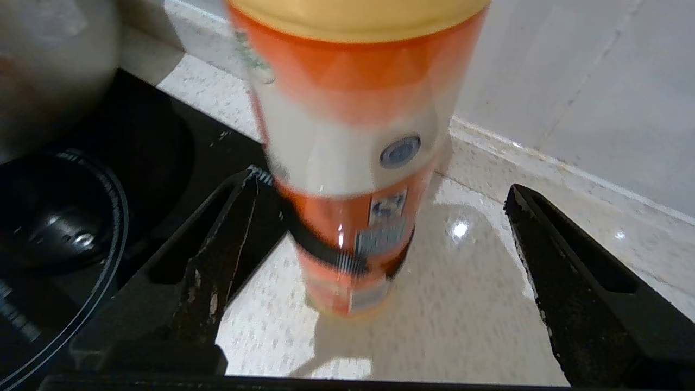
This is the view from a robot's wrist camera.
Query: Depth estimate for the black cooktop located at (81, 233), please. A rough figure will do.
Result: 23 centimeters
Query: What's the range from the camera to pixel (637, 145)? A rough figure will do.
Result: 21 centimeters
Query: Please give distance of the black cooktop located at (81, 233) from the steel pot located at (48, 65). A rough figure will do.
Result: 12 centimeters
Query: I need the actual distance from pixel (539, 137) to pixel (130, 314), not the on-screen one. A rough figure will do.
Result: 25 centimeters
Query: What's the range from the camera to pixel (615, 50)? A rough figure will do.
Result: 19 centimeters
